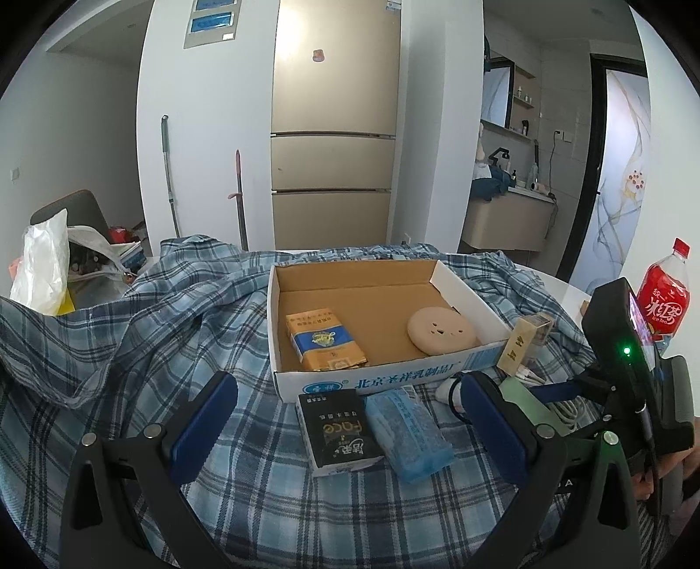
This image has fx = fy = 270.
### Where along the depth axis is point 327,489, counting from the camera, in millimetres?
151 millimetres.

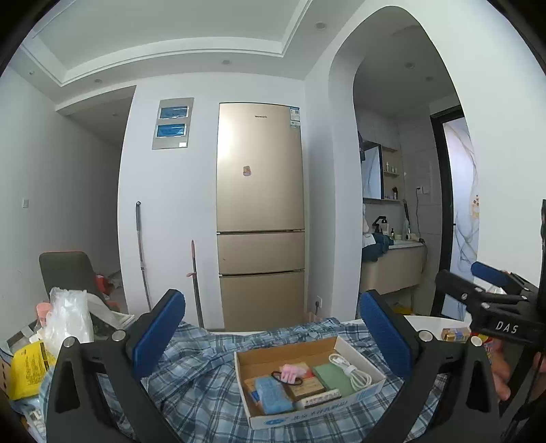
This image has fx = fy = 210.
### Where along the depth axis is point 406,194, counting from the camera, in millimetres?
2014 millimetres.

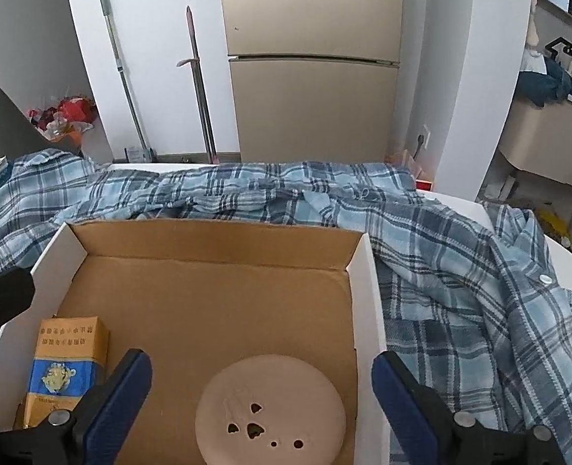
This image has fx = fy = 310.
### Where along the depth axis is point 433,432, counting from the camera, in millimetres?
62 millimetres.

